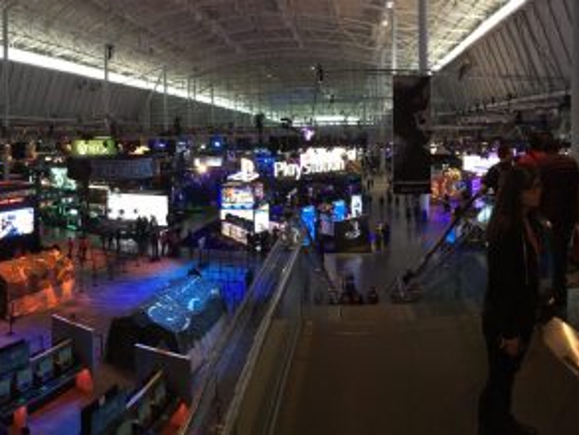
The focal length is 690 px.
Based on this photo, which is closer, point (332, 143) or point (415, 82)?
point (415, 82)

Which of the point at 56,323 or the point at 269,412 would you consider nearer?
the point at 269,412

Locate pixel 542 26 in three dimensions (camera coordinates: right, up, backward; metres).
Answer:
(9.42, 7.10, -25.18)

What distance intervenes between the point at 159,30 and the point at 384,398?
3780cm

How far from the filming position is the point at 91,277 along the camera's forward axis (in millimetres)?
23020

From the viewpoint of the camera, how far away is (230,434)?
263 centimetres

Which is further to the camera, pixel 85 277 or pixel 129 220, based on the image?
pixel 129 220

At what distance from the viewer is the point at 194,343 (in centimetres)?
1416

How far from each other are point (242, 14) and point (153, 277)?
20.5 metres

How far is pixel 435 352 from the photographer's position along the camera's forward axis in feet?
15.1

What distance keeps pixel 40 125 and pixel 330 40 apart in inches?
743

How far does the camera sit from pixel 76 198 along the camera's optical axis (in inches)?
1341

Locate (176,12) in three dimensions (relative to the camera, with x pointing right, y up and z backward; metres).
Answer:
(-5.80, 10.58, -35.83)

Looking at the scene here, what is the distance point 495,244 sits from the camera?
312cm

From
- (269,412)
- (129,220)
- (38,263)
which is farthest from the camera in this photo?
(129,220)

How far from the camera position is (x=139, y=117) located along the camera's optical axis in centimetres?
5866

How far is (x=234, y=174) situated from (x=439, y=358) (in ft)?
108

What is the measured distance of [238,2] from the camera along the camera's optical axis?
36.3 meters

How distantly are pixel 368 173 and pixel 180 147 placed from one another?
13434mm

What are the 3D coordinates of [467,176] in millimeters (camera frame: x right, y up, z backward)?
(8333, 1896, -31813)

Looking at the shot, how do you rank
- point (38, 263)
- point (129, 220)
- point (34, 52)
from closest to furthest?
point (38, 263) < point (129, 220) < point (34, 52)

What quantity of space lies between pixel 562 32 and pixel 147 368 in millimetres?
19542

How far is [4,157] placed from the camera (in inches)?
1122
